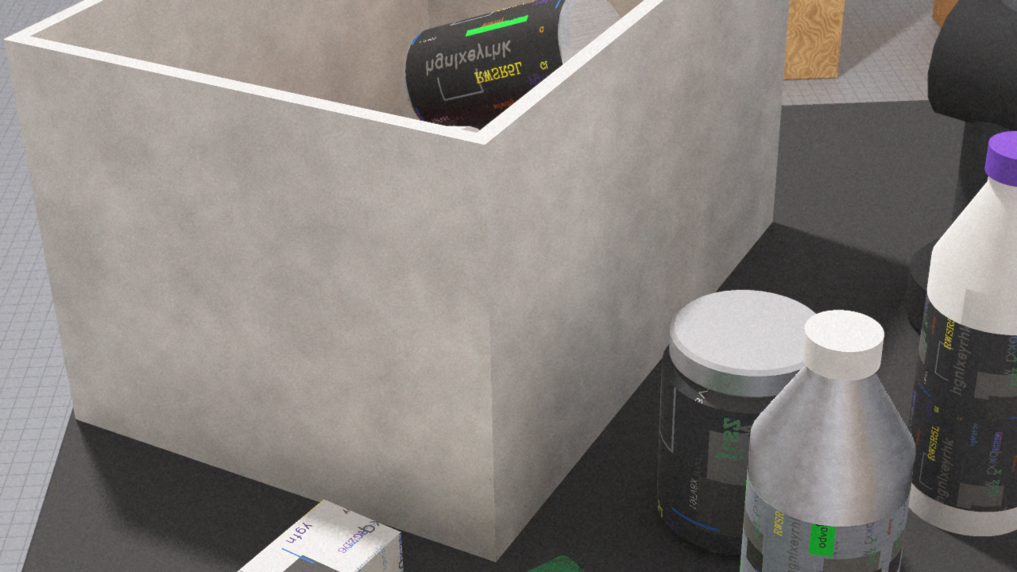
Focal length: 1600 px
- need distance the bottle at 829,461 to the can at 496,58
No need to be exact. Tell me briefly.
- The real-world distance between the bottle at 829,461 and the can at 496,58 is approximately 14 inches.
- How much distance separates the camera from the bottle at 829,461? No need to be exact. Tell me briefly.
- The bottle at 829,461 appears at a camera distance of 24 inches.
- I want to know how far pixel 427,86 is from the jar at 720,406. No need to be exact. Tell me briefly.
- Between pixel 427,86 and the jar at 720,406, the distance is 12 inches.
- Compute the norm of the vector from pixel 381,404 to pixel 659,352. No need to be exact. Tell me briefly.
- The Euclidean distance from pixel 381,404 to pixel 659,352 measures 8 inches.
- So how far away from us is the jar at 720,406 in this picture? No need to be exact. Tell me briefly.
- From the lens, the jar at 720,406 is about 28 inches away.
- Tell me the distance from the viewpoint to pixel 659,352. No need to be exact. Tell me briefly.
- Relative to the camera, pixel 659,352 sits at a depth of 36 inches.
